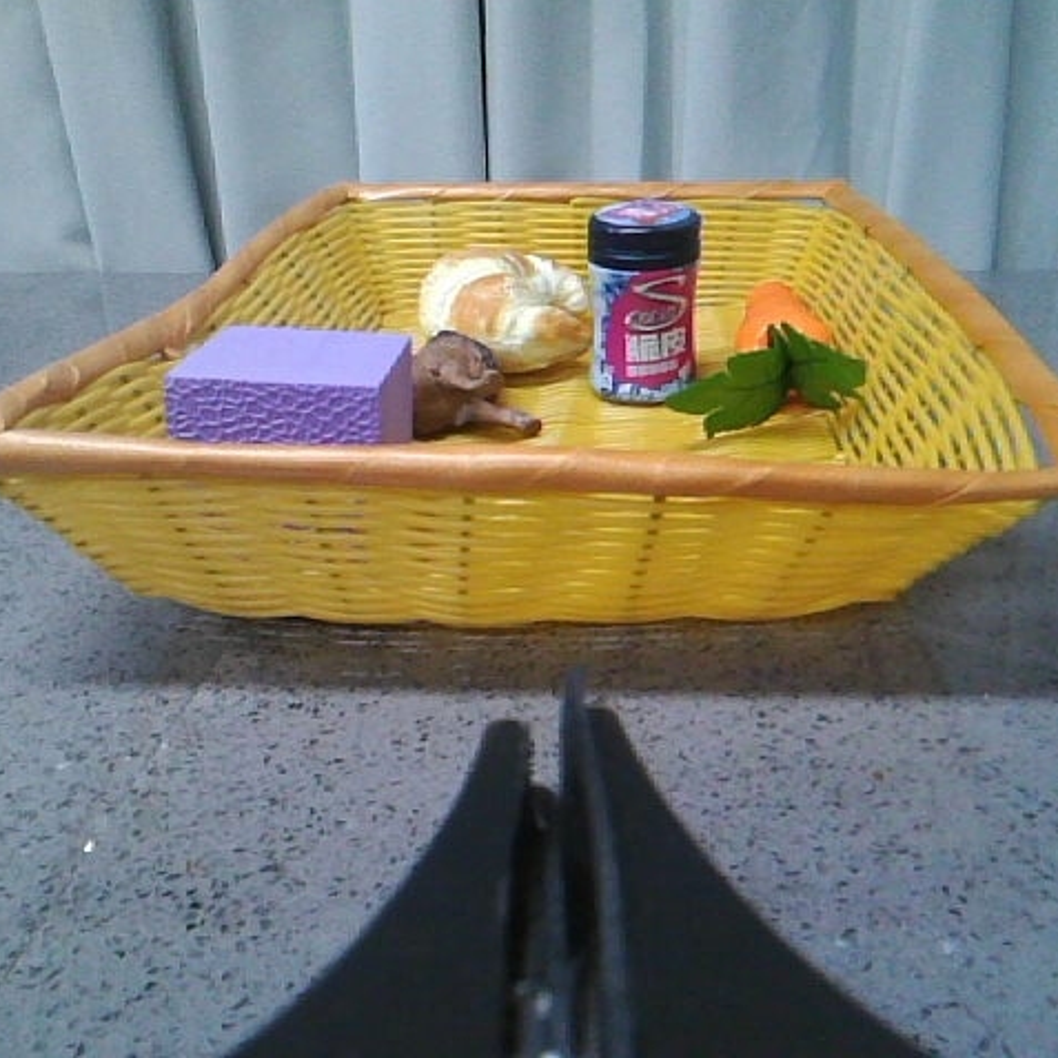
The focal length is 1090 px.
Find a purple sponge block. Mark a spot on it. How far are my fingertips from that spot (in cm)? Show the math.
Where the fingertips would meet: pixel (562, 799), depth ≈ 11.7 cm
Purple sponge block: pixel (262, 382), depth ≈ 30.2 cm
Ahead = object depth − fingertip depth = 30.2 − 11.7 = 18.5 cm
Right of the fingertips ≈ -7.8 cm
Down from the fingertips ≈ -6.4 cm
Distance = √(ahead² + right² + down²) = √(18.5² + (-7.8)² + (-6.4)²) = 21.1 cm
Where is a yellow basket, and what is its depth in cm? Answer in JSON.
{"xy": [617, 515], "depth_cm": 25.6}
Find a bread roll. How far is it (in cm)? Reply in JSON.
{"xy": [520, 302], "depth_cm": 48.5}
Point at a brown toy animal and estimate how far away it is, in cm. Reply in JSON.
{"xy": [460, 380], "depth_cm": 43.1}
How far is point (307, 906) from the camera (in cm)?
22.4
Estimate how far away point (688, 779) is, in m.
0.26
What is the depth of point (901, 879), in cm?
22.7
